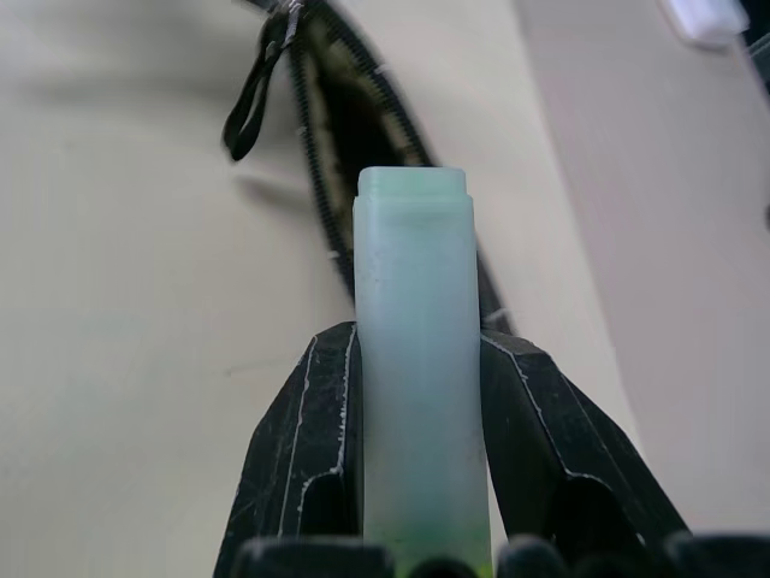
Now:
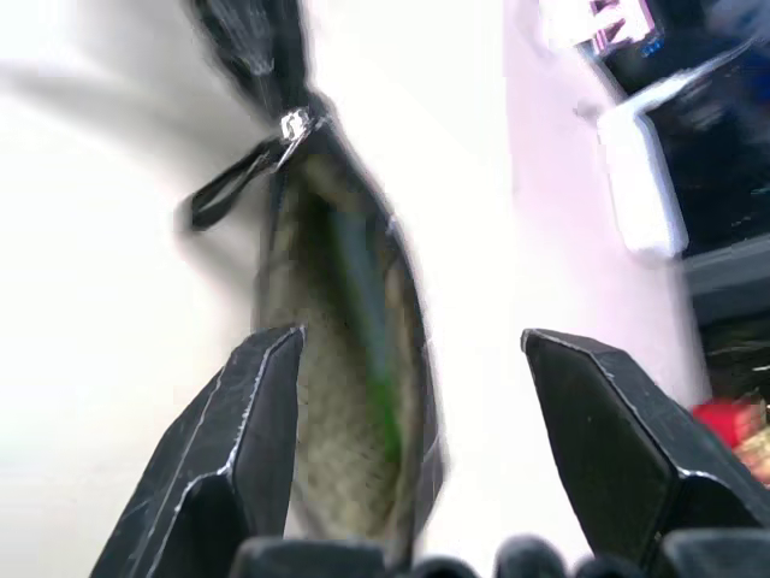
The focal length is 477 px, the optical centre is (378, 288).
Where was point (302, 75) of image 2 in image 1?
out of view
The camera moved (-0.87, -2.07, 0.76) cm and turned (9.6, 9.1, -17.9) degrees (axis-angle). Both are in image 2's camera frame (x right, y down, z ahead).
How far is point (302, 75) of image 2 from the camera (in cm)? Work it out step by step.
In image 1: out of view, so can't triangulate
Estimated depth ≈ 16.3 cm
